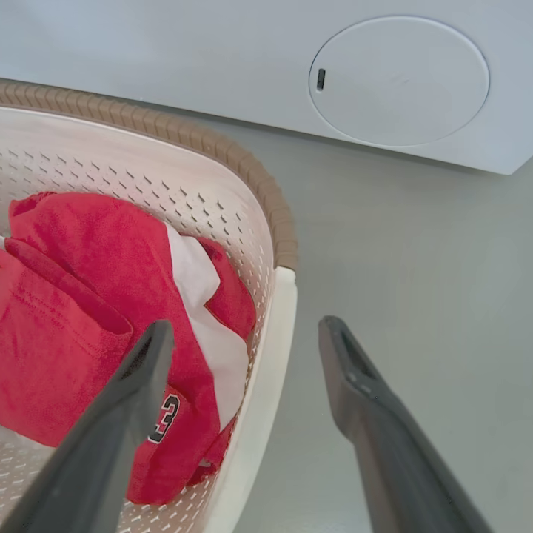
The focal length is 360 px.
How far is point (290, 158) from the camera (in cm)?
33.0
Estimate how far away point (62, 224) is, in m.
0.23
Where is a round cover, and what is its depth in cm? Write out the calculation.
Position in the image: (399, 81)
Edge pixels: (309, 81), (488, 81)
Apparent span = 488 - 309 = 179 px
Actual span: about 10.6 cm
Depth = focal length * actual span / apparent span = 360 * 10.6 / 179 = 21.3 cm
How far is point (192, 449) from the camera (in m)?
0.22
